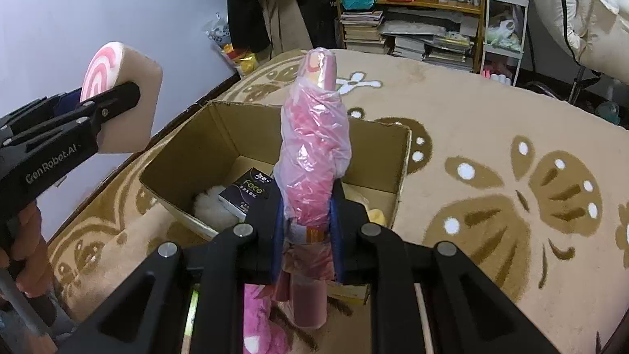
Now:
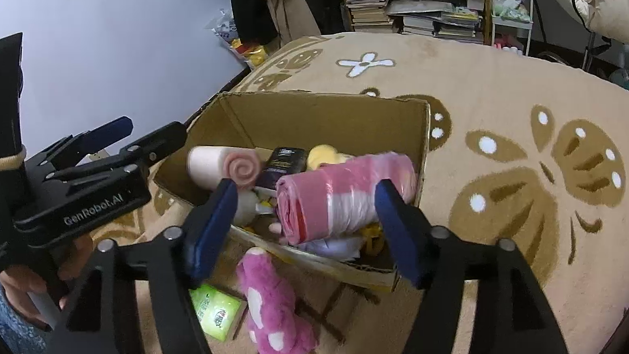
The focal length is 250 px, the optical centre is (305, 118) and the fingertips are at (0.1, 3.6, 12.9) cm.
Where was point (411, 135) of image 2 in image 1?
[392, 158]
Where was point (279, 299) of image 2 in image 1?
[256, 305]
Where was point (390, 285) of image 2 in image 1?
[362, 298]
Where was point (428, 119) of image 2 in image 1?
[408, 144]
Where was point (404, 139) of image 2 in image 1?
[385, 162]
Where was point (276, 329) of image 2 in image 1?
[252, 333]
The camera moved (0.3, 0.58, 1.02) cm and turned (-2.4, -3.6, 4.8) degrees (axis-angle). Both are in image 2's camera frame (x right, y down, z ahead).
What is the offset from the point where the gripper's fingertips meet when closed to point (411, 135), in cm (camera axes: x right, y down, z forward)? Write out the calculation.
In image 1: (392, 158)
Lens distortion: small
Without the rotation = (392, 158) rotated by (2.4, 3.6, -4.8) degrees = (412, 140)
Shift in y = 140 - 135 = 5 px, too small to triangulate
Depth ≈ 22.7 cm
Right of the camera ≈ 10.3 cm
Down from the camera ≈ 1.7 cm
From the fingertips = (right, down, depth) - fingertips = (10.3, 1.7, 22.7) - (0.1, 3.6, 12.9) = (10.2, -1.9, 9.8) cm
Would the fingertips close on that exact spot? no
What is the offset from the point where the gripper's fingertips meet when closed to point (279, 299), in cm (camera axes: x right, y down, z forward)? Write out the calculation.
In image 1: (256, 305)
Lens distortion: too large to triangulate
Depth ≈ 16.9 cm
Right of the camera ≈ -2.2 cm
Down from the camera ≈ 15.3 cm
From the fingertips = (right, down, depth) - fingertips = (-2.2, 15.3, 16.9) - (0.1, 3.6, 12.9) = (-2.3, 11.7, 4.0) cm
Would the fingertips close on that exact spot? no
